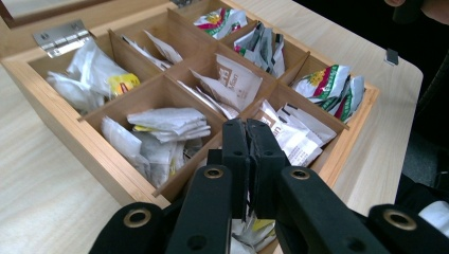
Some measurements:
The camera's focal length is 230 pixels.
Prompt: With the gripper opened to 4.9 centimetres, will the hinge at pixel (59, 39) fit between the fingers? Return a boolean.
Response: true

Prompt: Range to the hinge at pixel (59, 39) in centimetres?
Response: The distance from the camera to the hinge at pixel (59, 39) is 18.2 centimetres.

